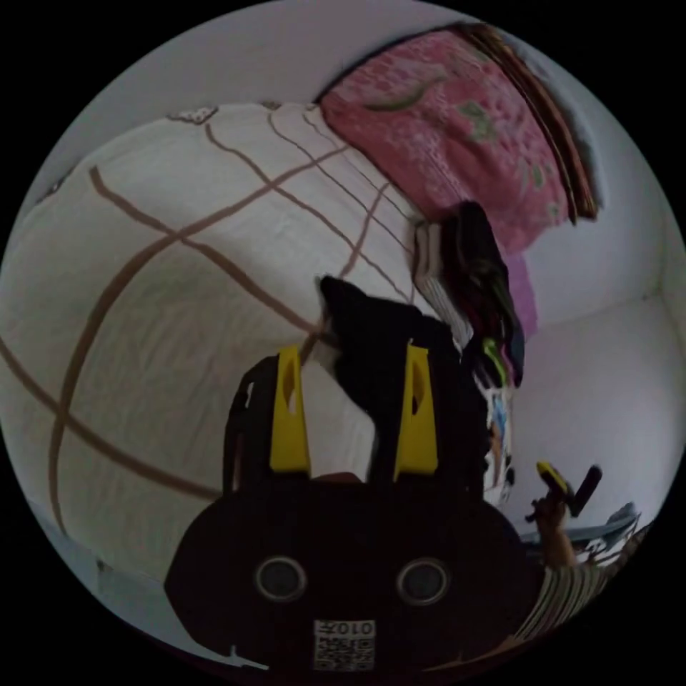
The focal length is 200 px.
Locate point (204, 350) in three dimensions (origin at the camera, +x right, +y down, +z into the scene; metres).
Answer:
(-0.124, 0.001, 0.150)

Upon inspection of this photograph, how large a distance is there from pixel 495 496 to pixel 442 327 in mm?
1194

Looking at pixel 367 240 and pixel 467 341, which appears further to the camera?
pixel 467 341

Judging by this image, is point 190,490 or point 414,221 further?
point 414,221

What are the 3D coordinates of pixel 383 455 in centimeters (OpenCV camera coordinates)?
(5.4, 14.9, 25.8)

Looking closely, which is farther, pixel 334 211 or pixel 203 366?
pixel 334 211

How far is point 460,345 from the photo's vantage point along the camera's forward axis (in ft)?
2.008

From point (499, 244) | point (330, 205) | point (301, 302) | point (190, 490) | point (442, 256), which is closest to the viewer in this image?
point (190, 490)

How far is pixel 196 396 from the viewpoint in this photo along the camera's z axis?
5.48 inches

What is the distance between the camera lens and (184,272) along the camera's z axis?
14.1cm

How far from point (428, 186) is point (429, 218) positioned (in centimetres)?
11.5

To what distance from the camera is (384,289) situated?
1.194ft

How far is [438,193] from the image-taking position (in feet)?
1.559

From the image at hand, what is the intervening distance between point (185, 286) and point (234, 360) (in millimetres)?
83

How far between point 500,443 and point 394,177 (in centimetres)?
132.7

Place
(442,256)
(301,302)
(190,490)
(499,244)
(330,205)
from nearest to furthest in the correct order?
1. (190,490)
2. (301,302)
3. (330,205)
4. (442,256)
5. (499,244)

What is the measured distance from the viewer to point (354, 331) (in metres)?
0.254

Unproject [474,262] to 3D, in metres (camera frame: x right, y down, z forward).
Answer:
(0.279, -0.188, 0.355)

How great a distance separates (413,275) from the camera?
483 millimetres

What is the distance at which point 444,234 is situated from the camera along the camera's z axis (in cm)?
47.0

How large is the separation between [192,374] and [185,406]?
1.12 inches

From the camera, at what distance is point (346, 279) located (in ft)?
0.972

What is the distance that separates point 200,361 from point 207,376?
14mm
